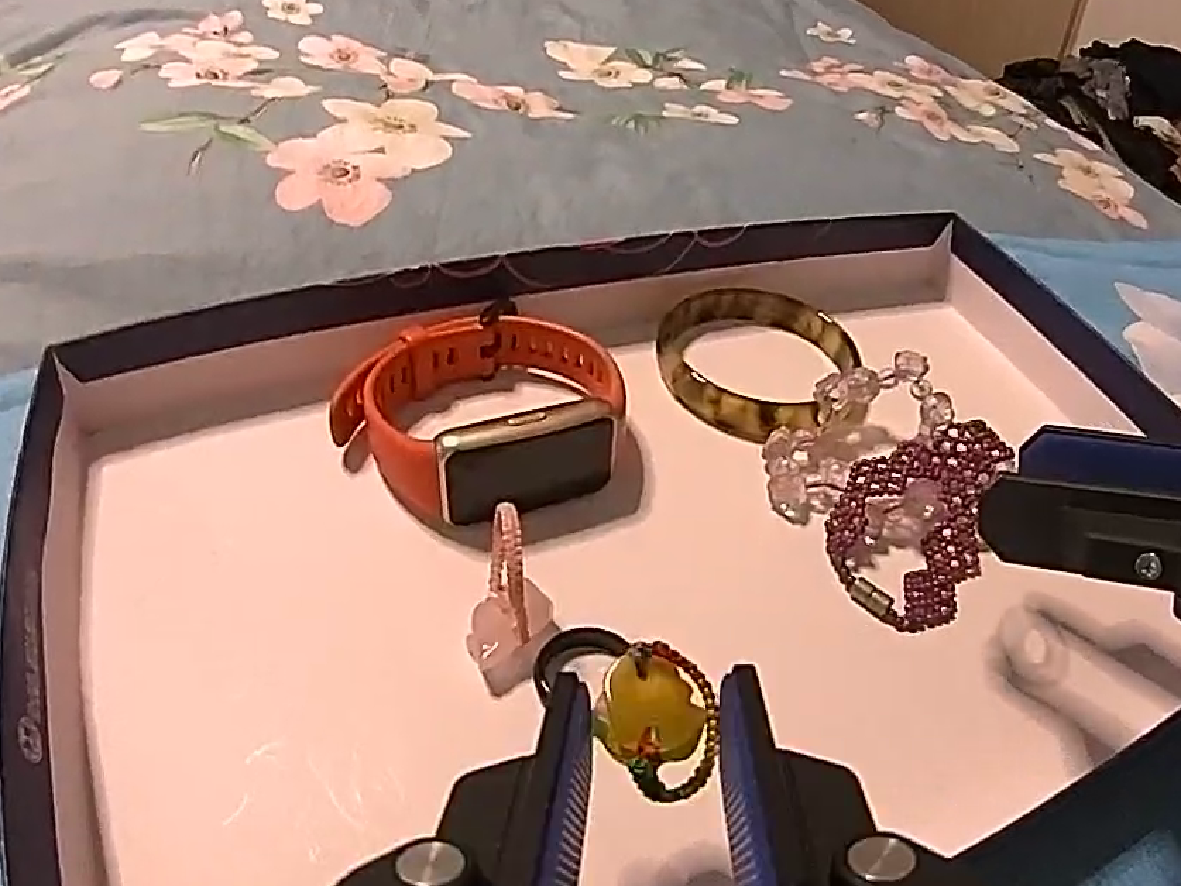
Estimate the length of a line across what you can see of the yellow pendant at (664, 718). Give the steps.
Real size ≈ 1.8 cm
Endpoints: (615, 761), (707, 682)
Size in the image = √((707 − 615)² + (761 − 682)²) = 121 px
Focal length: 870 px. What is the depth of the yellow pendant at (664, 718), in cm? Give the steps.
Distance from the camera = focal length × real size ÷ size in the image = 870 × 1.8 ÷ 121 = 12.9 cm
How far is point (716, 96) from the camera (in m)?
0.69
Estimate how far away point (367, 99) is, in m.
0.50
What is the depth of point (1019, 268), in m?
0.27
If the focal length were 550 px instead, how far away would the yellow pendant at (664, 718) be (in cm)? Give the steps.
Distance from the camera = focal length × real size ÷ size in the image = 550 × 1.8 ÷ 121 = 8.2 cm
